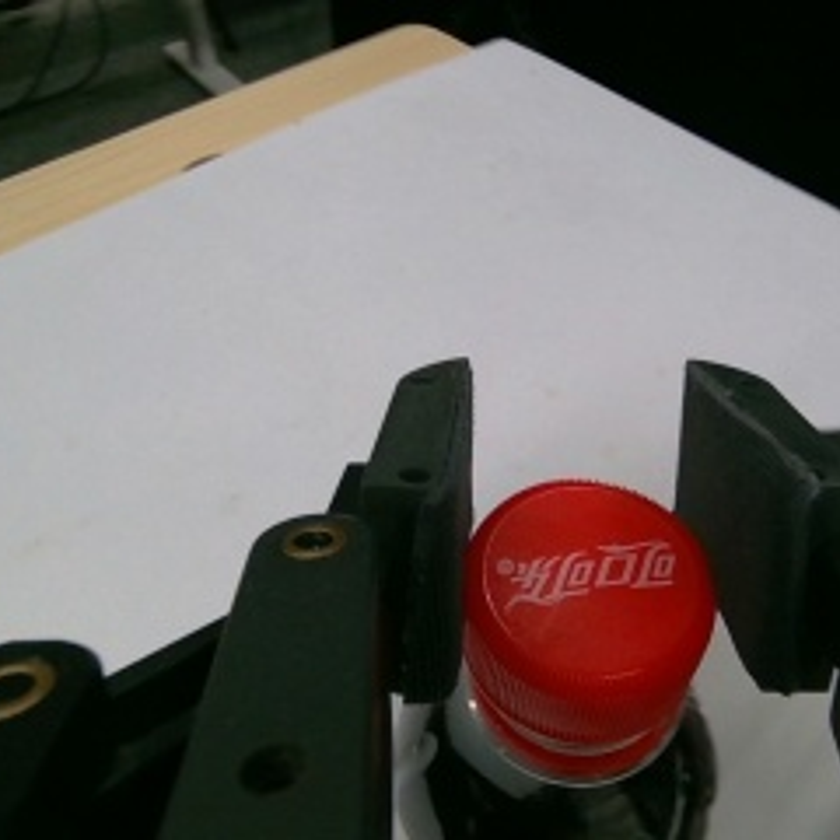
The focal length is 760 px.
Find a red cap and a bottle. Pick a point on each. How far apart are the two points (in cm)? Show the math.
Red cap: at (589, 575), depth ≈ 9.2 cm
Bottle: at (558, 754), depth ≈ 9.0 cm
Gap in the image plane ≈ 2.1 cm
Depth gap = 9.2 − 9.0 = 0.2 cm
Distance = √(gap in the image plane² + depth gap²) = √(2.1² + 0.2²) = 2.1 cm
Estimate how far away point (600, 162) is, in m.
0.495
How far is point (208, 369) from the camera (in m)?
0.366
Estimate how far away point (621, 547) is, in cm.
9.5
